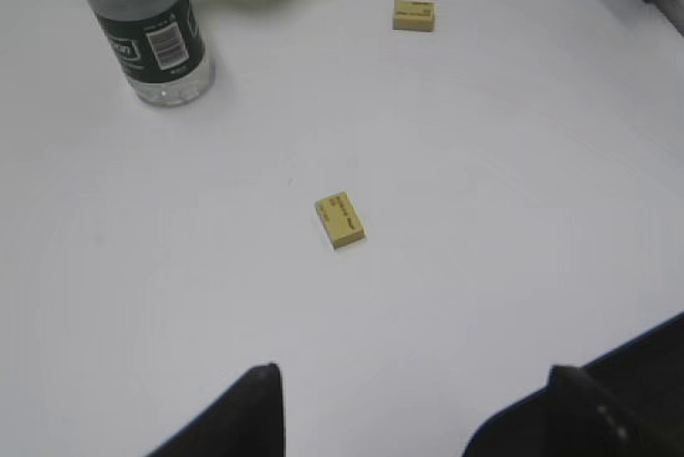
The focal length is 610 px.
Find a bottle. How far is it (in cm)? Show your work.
Position in the image: (147, 32)
Endpoints: (110, 43), (192, 12)
Span in pixels = √((192 − 110)² + (43 − 12)²) = 88 px
Actual span ≈ 5.5 cm
Depth = focal length × actual span / span in pixels = 610 × 5.5 / 88 = 38.1 cm
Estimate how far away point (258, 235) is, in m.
0.389
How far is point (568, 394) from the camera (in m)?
0.104
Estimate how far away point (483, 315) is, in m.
0.365
